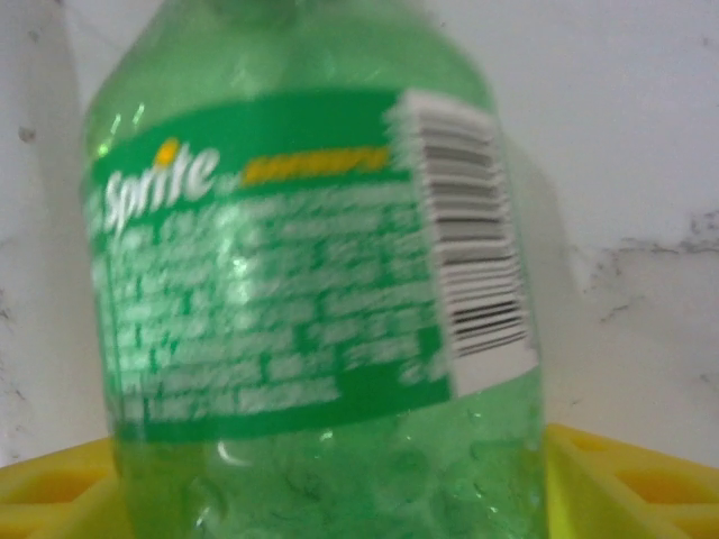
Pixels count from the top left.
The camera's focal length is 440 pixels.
Which is farther from the spot the photo was taken from, the surface at (398, 113) or the surface at (76, 319)?
The surface at (76, 319)

From this vantage point, how far off is the green bottle near (303, 303)?
5.4 centimetres

How far is the surface at (470, 465) from me, looking through this camera?
6.3 centimetres

What distance is the surface at (617, 191) from the camera at?
9.7 centimetres

